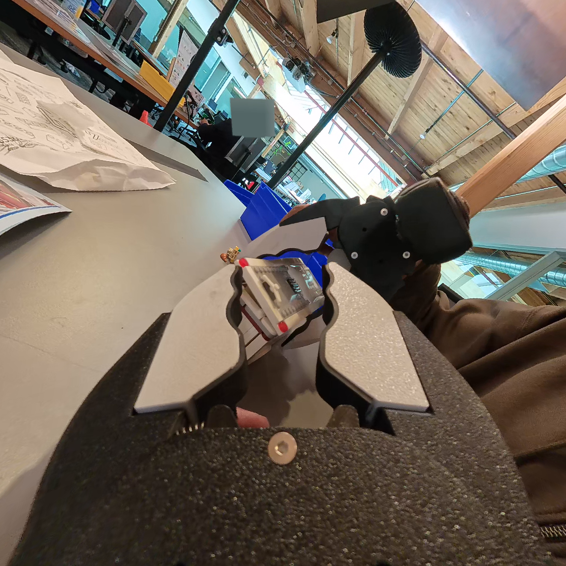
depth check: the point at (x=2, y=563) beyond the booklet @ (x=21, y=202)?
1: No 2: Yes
1: No
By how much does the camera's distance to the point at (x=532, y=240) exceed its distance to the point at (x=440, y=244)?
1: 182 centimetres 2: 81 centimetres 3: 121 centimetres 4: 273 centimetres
4: 273 centimetres
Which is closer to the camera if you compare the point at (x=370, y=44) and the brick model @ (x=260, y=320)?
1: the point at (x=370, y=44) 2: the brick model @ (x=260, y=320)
2: the brick model @ (x=260, y=320)
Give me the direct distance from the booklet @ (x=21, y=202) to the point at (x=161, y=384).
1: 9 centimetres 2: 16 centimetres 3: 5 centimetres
2: 16 centimetres
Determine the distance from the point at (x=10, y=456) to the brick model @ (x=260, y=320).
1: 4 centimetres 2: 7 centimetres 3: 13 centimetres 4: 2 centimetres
3: 13 centimetres
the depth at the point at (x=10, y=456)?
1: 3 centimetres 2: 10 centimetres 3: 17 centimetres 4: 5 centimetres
2: 10 centimetres
